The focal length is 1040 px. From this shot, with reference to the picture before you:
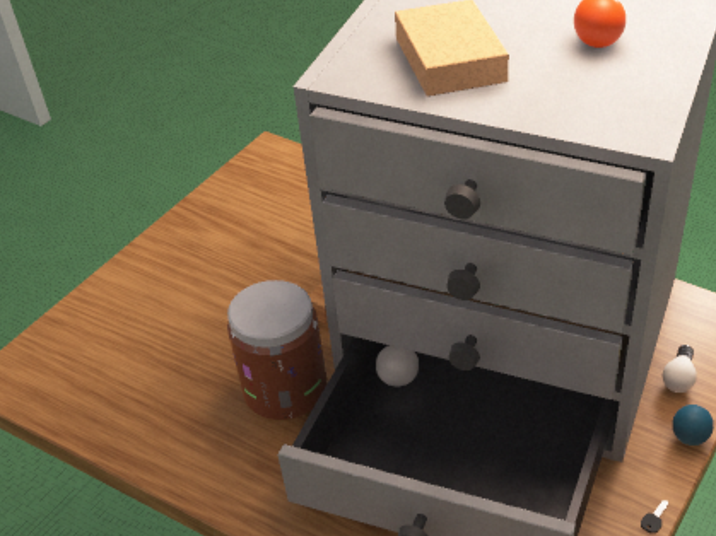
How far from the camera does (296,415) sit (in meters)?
1.035

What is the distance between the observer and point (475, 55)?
0.795 meters

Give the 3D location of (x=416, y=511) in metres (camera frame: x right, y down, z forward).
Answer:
(0.049, 0.208, 0.884)

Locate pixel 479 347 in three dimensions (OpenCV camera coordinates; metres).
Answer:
(0.108, 0.071, 0.921)

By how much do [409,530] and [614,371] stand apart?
0.220 m

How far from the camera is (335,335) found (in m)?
1.009

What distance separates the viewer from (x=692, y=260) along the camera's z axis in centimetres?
217.6

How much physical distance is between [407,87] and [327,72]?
2.66 inches

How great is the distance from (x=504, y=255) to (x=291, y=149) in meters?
0.594

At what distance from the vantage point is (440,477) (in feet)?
3.140

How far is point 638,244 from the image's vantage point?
79.1 cm

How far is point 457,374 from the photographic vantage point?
1.048 metres

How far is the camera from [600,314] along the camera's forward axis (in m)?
0.835

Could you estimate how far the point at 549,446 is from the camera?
971 mm

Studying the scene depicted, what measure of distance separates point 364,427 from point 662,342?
1.090 ft

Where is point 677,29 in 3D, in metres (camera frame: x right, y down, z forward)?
(0.267, -0.201, 0.855)
